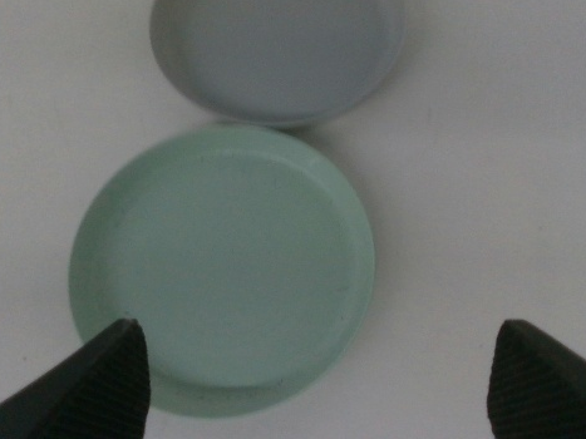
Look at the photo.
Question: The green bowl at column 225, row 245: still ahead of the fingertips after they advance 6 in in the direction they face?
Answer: Yes.

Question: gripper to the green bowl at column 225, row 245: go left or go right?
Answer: Left.

